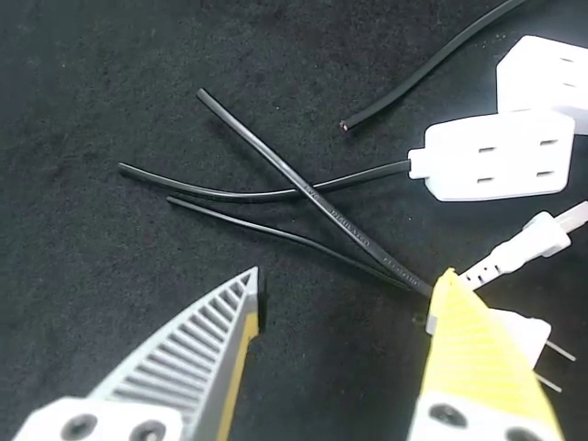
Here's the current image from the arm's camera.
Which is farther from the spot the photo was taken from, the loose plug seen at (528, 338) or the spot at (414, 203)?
the spot at (414, 203)
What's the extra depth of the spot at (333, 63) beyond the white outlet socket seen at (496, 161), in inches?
1.6 in
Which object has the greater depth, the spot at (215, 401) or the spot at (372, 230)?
the spot at (372, 230)
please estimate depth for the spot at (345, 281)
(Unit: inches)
6.6 in
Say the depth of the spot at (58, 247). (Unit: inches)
7.1 in
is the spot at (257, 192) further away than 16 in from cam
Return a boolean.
false
